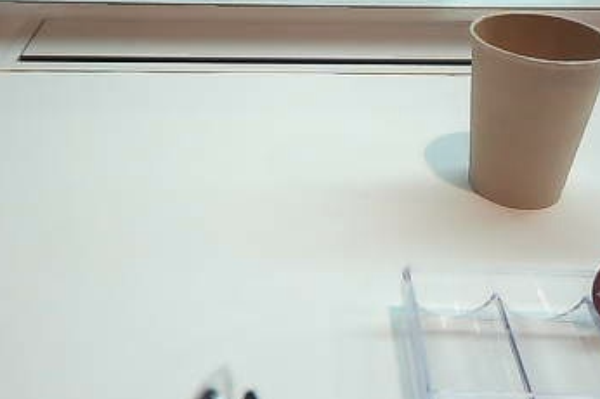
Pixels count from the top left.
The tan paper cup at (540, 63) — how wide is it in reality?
6.0 cm
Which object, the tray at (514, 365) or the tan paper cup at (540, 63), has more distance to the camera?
The tan paper cup
